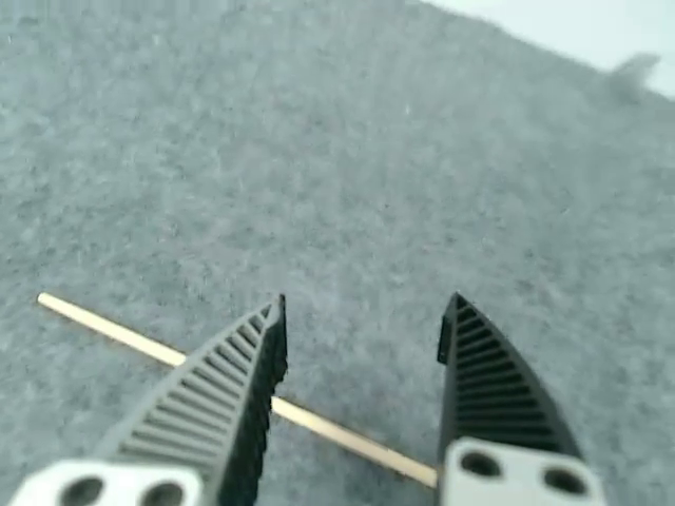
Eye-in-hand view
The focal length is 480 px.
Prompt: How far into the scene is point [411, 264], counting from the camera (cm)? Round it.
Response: Around 24 cm.

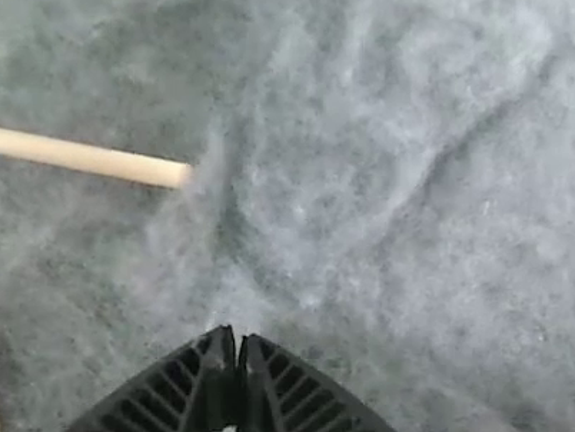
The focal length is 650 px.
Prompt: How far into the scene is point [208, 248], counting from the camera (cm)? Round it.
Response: Around 14 cm.

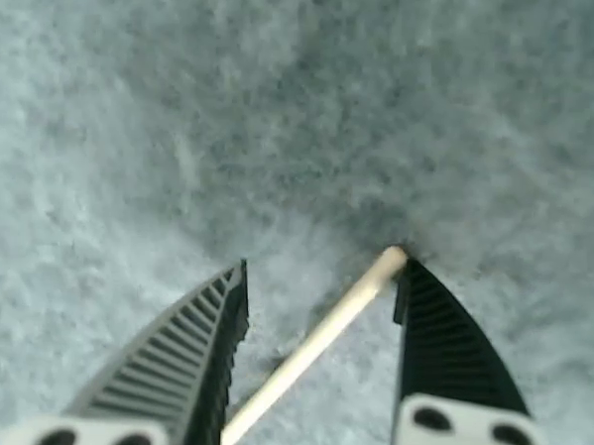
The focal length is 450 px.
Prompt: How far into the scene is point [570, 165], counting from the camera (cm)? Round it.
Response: Around 12 cm.

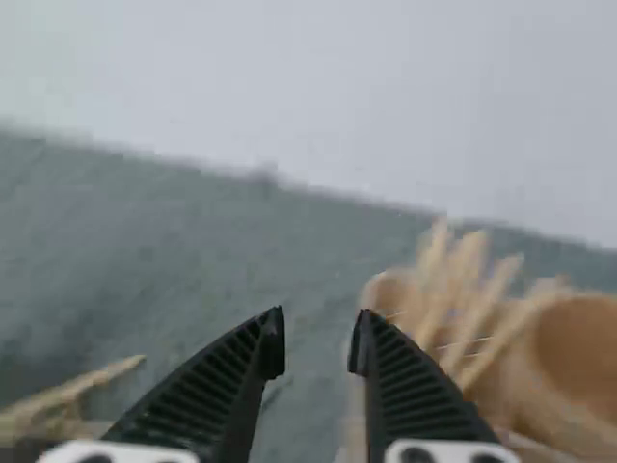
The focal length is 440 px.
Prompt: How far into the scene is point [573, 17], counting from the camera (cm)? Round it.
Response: Around 38 cm.

